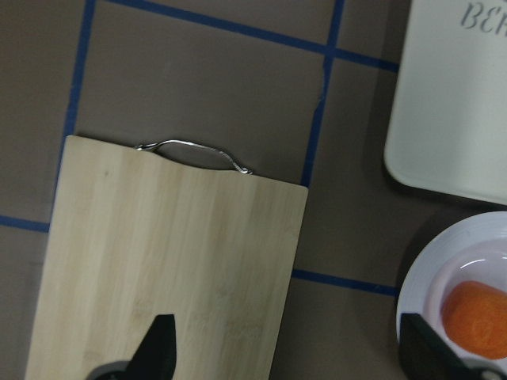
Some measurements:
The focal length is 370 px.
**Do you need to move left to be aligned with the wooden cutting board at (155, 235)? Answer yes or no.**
yes

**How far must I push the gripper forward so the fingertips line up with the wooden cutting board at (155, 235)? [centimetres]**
21 cm

